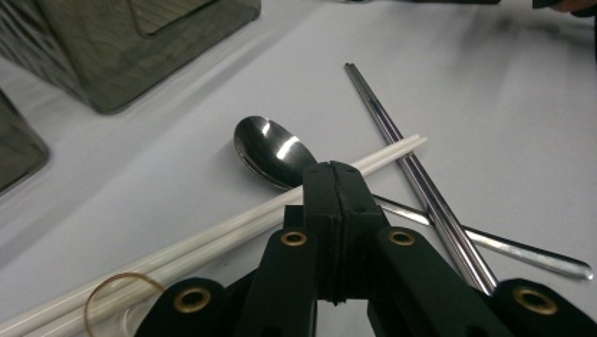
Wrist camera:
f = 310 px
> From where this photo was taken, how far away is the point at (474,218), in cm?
Around 16.3 centimetres
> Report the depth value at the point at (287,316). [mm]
Around 49 millimetres
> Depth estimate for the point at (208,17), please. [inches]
Around 7.8 inches
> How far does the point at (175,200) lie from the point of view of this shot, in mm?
Around 149 millimetres
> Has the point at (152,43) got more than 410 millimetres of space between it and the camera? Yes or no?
No
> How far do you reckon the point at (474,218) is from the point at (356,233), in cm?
Around 12.0 centimetres
